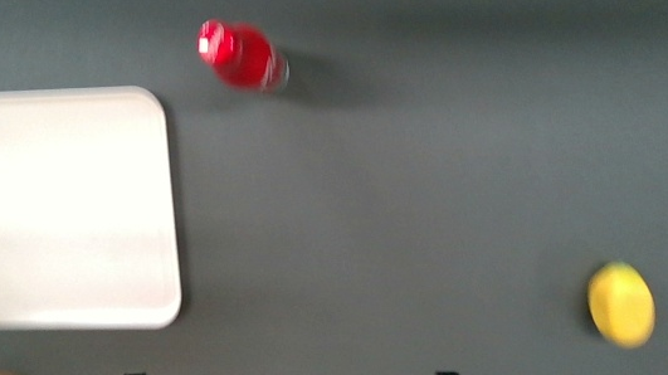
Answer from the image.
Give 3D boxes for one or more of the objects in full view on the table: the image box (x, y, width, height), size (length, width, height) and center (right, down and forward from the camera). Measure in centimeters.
- red bottle: [198, 20, 90, 72], [4.8, 4.4, 16.8], [-6.8, -10.5, 42.0] cm
- yellow lemon: [587, 262, 68, 87], [7.9, 5.2, 4.2], [29.8, 12.1, 50.8] cm

